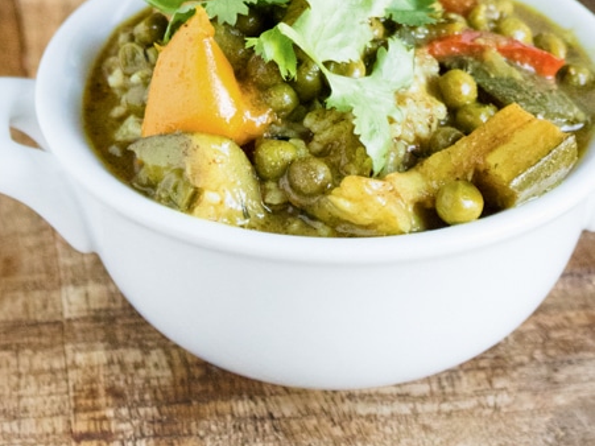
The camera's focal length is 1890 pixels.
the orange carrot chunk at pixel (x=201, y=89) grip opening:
2.7 centimeters.
